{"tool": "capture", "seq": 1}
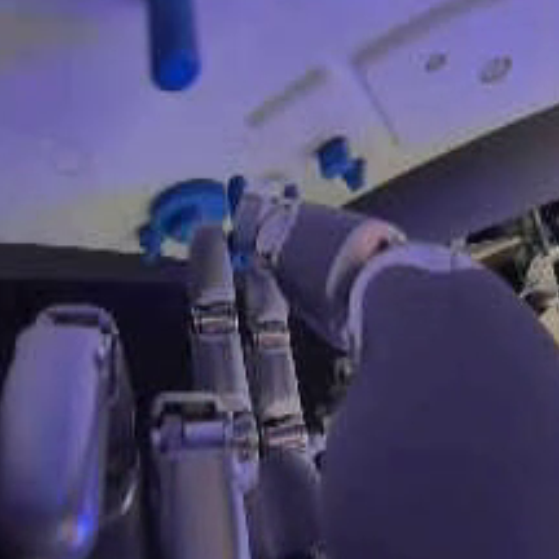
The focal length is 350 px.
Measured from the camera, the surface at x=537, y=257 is 128.2 centimetres away.
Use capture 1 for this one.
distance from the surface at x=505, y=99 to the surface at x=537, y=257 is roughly 142.5 centimetres
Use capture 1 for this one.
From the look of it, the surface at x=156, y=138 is 19.3 centimetres from the camera.
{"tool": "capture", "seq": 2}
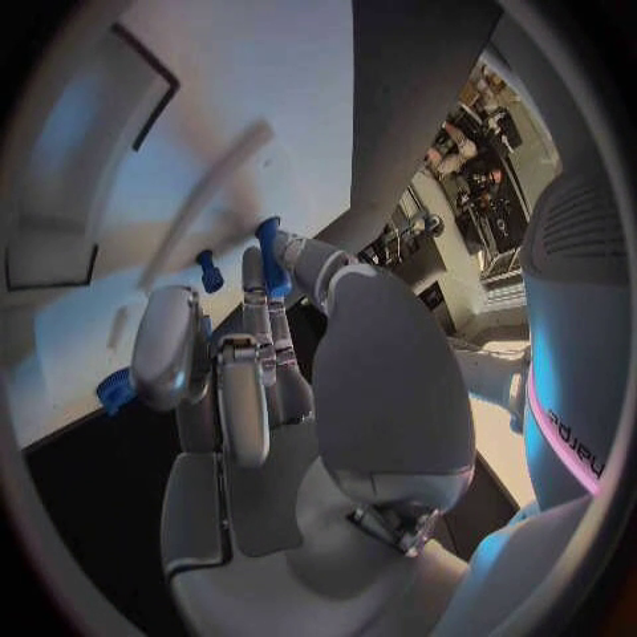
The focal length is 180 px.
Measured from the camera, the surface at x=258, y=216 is 11.1 centimetres away.
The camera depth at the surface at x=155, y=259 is 7.6 centimetres.
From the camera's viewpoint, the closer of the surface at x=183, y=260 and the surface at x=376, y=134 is the surface at x=183, y=260.
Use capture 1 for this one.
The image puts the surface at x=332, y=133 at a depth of 23.3 centimetres.
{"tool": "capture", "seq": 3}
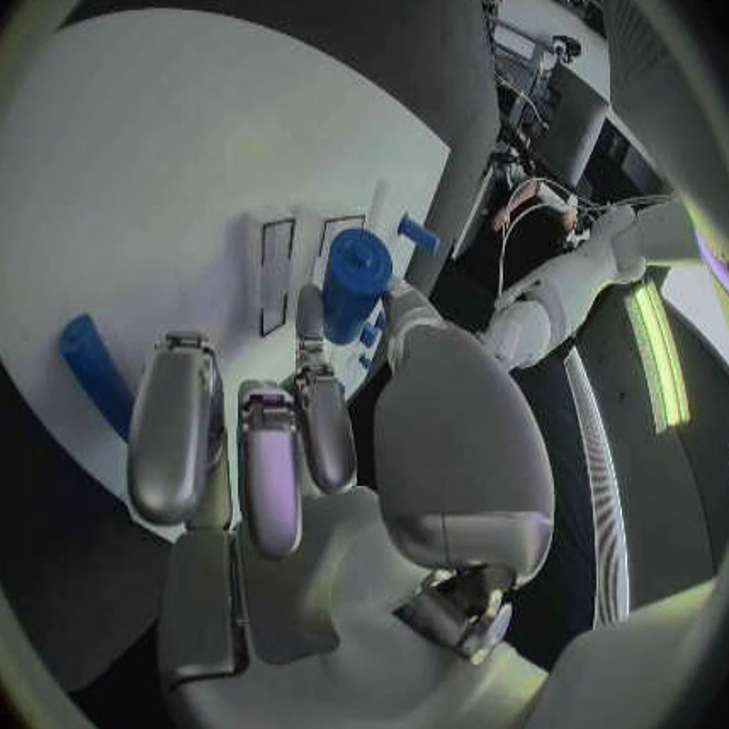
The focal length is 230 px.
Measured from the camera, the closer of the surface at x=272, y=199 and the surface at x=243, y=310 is the surface at x=272, y=199.
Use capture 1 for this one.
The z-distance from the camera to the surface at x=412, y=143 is 27.0 centimetres.
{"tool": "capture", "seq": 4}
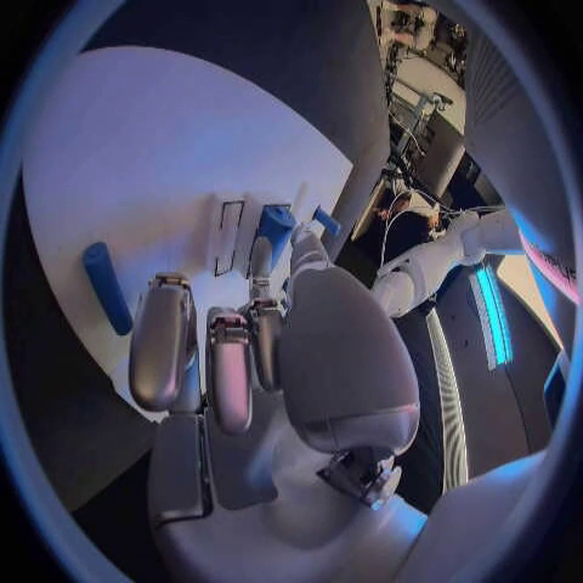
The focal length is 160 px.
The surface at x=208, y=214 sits 10.6 centimetres from the camera.
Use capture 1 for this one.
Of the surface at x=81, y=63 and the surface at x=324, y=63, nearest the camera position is the surface at x=81, y=63.
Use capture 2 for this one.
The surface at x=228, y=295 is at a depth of 18.9 centimetres.
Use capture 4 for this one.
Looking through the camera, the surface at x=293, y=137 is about 12.3 centimetres away.
